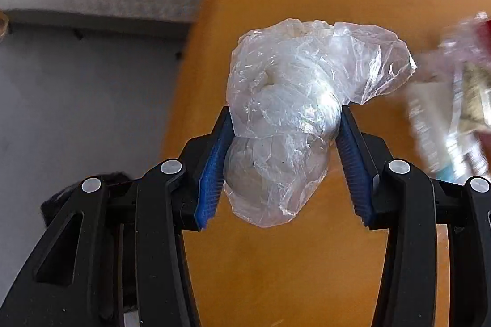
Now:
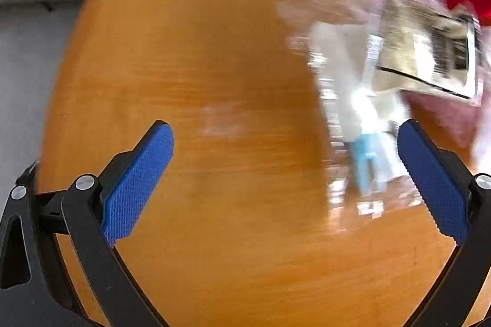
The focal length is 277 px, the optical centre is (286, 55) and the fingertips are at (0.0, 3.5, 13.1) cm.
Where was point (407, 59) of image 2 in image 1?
[478, 108]
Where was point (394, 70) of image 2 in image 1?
[471, 117]
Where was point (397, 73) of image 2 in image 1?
[473, 119]
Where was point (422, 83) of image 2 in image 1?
[487, 125]
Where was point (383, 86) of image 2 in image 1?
[464, 130]
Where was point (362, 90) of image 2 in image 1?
[451, 133]
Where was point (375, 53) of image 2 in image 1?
[459, 106]
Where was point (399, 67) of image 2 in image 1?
[474, 115]
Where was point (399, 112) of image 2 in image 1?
[471, 148]
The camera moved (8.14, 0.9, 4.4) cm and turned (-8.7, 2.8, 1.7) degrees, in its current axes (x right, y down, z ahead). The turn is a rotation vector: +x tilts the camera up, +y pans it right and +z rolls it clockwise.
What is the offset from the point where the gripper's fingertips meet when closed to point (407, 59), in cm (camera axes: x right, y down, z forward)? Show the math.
In image 1: (478, 108)
Lens distortion: too large to triangulate
Depth by eye ≈ 16.3 cm
Right of the camera ≈ 7.6 cm
Down from the camera ≈ 0.3 cm
From the fingertips = (right, down, depth) − fingertips = (7.6, 0.3, 16.3) − (0.0, 3.5, 13.1) = (7.6, -3.2, 3.2) cm
Between the fingers? no
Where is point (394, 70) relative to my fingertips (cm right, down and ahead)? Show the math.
In image 1: (471, 117)
Lens distortion: too large to triangulate
Depth by eye ≈ 16.2 cm
Right of the camera ≈ 6.6 cm
Down from the camera ≈ 1.0 cm
From the fingertips = (right, down, depth) − fingertips = (6.6, 1.0, 16.2) − (0.0, 3.5, 13.1) = (6.6, -2.5, 3.1) cm
Between the fingers? no
